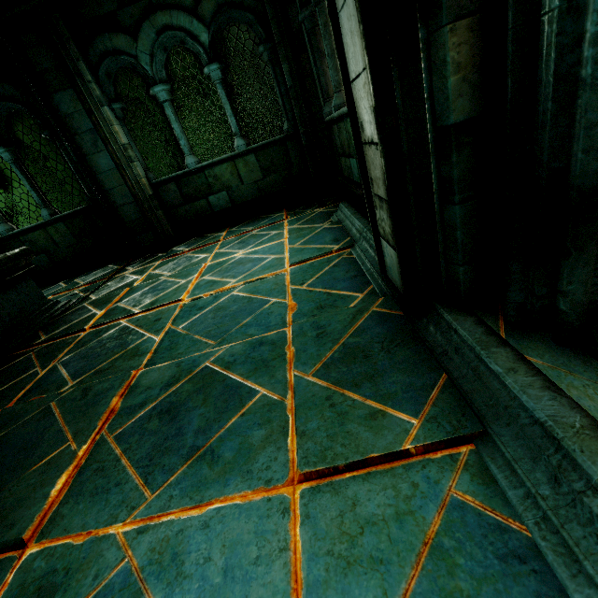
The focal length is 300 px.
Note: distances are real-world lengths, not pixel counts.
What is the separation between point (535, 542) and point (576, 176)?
0.99m

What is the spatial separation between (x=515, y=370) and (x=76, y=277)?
725cm

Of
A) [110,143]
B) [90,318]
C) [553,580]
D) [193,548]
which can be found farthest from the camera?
[110,143]

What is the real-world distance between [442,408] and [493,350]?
0.30 metres

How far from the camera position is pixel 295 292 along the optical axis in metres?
2.49

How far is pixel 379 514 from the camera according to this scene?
3.10 feet

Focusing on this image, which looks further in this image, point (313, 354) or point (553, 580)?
point (313, 354)

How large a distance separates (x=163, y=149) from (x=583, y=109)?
697 inches

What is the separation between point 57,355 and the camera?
2.91 metres

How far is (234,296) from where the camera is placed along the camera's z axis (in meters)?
2.88

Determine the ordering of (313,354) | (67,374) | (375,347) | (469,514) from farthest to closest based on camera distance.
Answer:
(67,374)
(313,354)
(375,347)
(469,514)

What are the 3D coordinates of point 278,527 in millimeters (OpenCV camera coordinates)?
(-67, 766, 1002)

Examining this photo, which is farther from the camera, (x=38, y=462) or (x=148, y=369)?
(x=148, y=369)

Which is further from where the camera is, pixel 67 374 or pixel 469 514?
pixel 67 374

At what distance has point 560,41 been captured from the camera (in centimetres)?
75

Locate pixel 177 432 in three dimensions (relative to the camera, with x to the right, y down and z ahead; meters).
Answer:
(-0.62, 0.68, 1.53)

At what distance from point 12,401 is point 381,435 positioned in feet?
9.45

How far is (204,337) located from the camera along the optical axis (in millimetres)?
2355

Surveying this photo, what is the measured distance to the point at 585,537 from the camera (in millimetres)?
730

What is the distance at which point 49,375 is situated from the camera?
2582 mm

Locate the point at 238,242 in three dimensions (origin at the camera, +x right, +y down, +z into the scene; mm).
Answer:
(-928, -871, 4605)

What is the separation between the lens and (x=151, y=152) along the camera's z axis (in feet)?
48.6

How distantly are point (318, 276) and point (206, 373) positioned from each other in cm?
126
